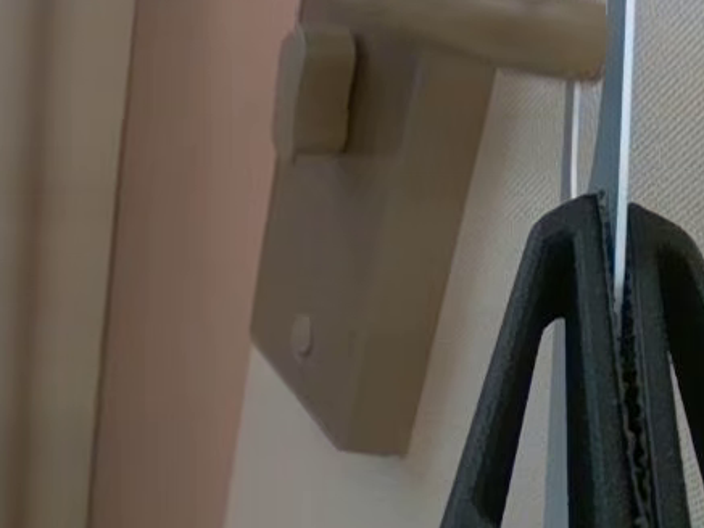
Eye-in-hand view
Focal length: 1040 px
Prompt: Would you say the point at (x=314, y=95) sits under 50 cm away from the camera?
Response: yes

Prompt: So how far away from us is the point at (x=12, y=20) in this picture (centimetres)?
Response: ~62.1 cm

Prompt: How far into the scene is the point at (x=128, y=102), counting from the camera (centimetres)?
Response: ~66.4 cm

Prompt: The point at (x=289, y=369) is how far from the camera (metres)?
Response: ~0.314 m

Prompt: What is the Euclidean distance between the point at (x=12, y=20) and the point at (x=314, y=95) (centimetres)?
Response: ~39.7 cm

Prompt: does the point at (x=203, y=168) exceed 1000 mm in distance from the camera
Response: no

